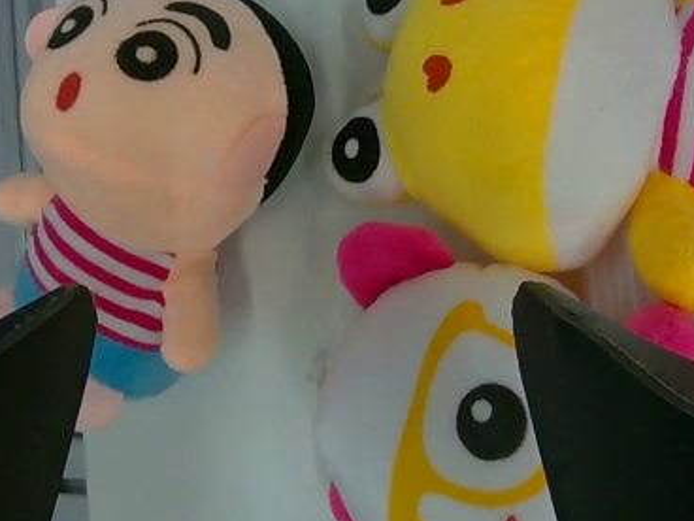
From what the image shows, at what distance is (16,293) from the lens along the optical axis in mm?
310

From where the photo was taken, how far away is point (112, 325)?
288 millimetres

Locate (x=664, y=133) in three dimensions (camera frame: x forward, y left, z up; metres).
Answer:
(0.224, -0.095, 0.038)

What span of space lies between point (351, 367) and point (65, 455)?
0.122 meters

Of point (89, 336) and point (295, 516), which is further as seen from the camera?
point (295, 516)

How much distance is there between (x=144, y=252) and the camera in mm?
281

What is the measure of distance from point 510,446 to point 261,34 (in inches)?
6.30

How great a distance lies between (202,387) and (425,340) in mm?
151

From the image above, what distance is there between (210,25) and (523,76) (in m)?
0.111

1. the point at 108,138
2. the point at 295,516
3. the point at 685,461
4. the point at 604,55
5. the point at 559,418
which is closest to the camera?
the point at 685,461

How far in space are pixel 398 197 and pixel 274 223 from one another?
8.2cm

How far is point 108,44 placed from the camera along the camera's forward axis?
249mm

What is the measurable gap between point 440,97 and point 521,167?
3.2 centimetres

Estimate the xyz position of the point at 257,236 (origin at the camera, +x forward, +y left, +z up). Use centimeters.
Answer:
(33.0, 4.1, 1.1)

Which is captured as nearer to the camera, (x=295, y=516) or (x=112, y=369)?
(x=112, y=369)

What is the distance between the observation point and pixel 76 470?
14.95 inches

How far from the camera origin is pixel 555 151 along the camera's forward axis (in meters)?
0.213

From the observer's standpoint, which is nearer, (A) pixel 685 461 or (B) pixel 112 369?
(A) pixel 685 461

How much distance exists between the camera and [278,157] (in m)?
0.279

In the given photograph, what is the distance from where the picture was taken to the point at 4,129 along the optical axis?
396 millimetres

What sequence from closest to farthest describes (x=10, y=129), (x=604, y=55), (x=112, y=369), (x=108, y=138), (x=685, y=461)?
(x=685, y=461) → (x=604, y=55) → (x=108, y=138) → (x=112, y=369) → (x=10, y=129)

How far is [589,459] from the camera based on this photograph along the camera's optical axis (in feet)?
0.375

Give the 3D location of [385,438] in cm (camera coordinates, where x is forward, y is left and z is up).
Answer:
(22.8, -1.1, -5.4)
